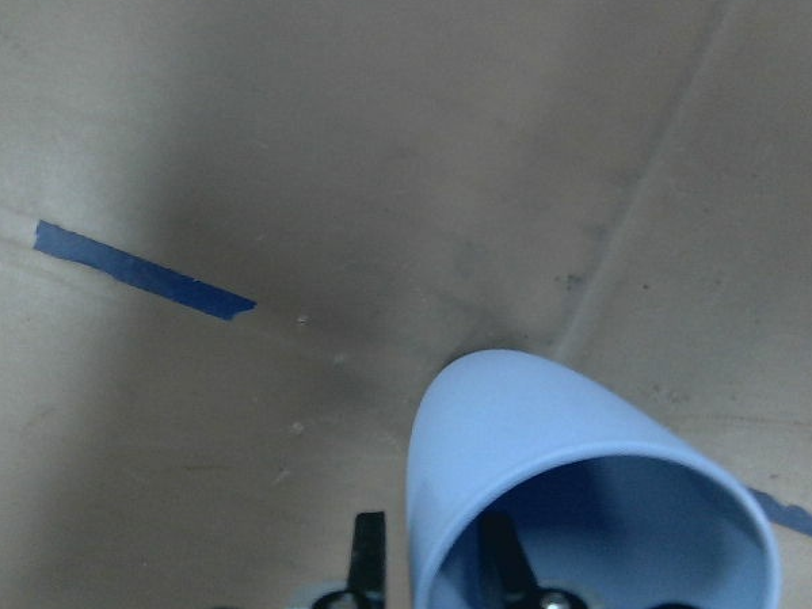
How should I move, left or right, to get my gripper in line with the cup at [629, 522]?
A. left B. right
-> B
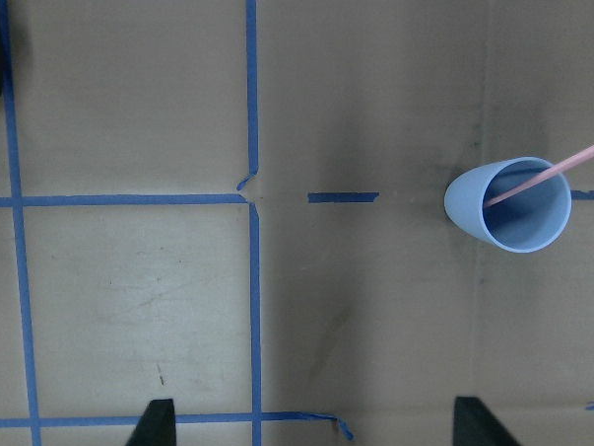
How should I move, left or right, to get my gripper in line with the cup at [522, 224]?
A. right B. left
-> A
